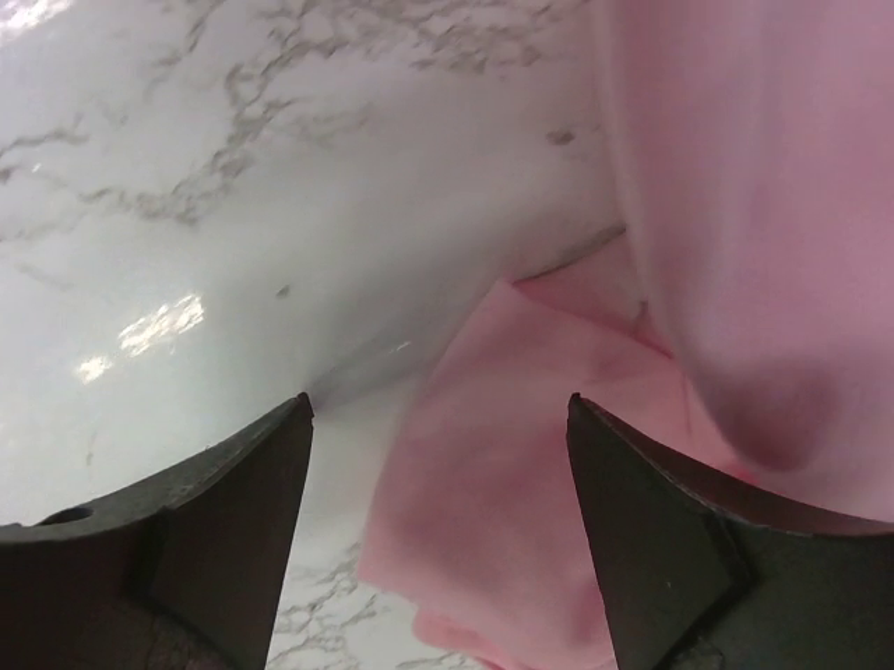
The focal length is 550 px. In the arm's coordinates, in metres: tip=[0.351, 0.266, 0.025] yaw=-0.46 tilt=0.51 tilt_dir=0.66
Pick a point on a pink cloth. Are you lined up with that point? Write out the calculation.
Pink cloth: pixel (749, 108)
Where the gripper would land: (427, 390)
Error right in the picture ≈ 0.088 m
Error up in the picture ≈ 0.076 m
Picture right, in the arm's axes = (cos(yaw), sin(yaw)) = (cos(-0.46), sin(-0.46)) = (0.896, -0.444)
Picture up, in the arm's axes = (-sin(yaw), cos(yaw)) = (0.444, 0.896)
Move = error right × picture right + error up × picture up = 0.088 × (0.896, -0.444) + 0.076 × (0.444, 0.896) = (0.113, 0.029) m
New position = tip + move = (0.351, 0.266) + (0.113, 0.029) = (0.464, 0.295) m
Distance to move = √(0.113² + 0.029²) = 0.117 m
Lined up (within 0.02 m)? 0.117 ≥ 0.02, so no
